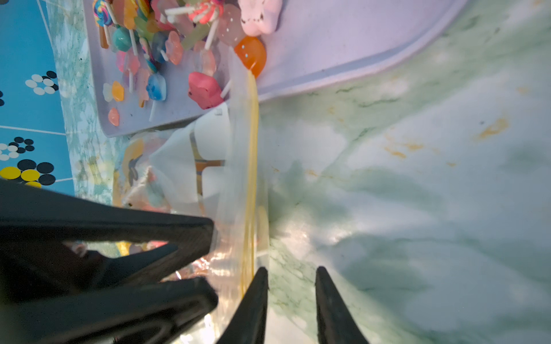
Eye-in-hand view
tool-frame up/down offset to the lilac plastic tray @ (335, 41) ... 10 cm up
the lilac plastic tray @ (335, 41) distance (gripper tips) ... 11 cm
